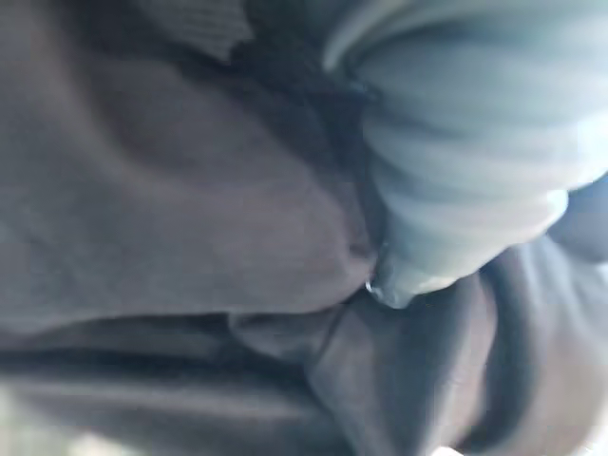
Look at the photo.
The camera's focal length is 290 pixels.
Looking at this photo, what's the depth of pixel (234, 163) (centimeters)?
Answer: 7.0 centimeters
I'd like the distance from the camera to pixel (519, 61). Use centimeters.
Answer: 4.5 centimeters
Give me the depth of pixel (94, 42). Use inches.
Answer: 2.6 inches
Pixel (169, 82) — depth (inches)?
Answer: 2.8 inches
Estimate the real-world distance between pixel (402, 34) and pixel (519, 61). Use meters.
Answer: 0.019 meters
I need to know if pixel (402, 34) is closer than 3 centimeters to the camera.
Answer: No
